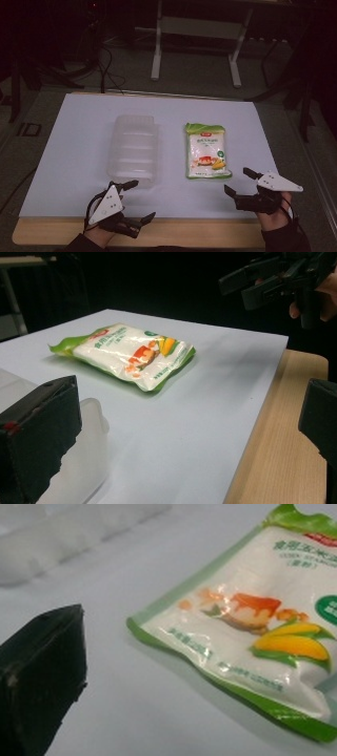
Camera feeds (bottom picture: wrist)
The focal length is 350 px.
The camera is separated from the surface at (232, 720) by 208mm.
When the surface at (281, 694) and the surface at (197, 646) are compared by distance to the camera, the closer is the surface at (281, 694).
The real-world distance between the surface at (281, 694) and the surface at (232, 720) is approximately 35mm.
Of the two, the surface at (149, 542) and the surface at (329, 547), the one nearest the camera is the surface at (329, 547).
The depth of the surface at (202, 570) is 305mm.
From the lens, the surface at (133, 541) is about 346mm away.
